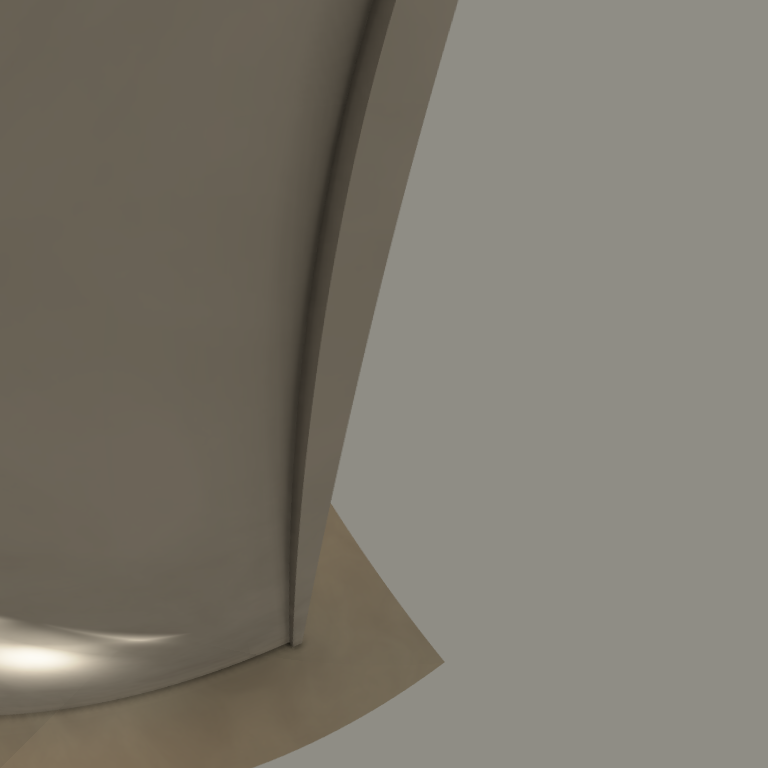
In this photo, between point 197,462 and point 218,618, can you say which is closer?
point 197,462

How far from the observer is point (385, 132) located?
0.206 meters

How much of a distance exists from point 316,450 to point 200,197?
0.291m

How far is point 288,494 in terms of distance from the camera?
485 mm

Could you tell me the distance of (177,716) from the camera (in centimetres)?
86.1

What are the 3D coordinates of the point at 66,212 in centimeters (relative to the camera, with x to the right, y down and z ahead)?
(-19.6, -10.6, 14.0)

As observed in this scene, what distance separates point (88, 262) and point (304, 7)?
0.219m

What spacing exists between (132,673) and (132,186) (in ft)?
4.317

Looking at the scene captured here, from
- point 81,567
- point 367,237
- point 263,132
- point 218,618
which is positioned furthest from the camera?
point 218,618

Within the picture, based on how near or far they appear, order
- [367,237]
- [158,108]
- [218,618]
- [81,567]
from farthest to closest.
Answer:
[218,618], [81,567], [367,237], [158,108]

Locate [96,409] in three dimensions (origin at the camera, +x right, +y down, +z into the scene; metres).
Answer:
(-0.242, 0.021, 0.233)

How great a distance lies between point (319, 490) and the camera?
0.465 meters

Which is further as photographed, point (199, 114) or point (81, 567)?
point (81, 567)

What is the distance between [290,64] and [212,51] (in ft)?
0.175

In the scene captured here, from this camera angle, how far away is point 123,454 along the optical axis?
0.276 meters

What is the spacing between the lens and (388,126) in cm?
20.4

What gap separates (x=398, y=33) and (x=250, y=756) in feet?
6.471

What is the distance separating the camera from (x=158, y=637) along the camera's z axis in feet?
1.885

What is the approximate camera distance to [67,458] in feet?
0.770

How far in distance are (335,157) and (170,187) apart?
0.120m

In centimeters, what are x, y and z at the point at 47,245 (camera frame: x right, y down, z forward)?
(-21.3, -8.8, 14.3)

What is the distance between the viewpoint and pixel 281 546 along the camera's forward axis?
58.5 cm
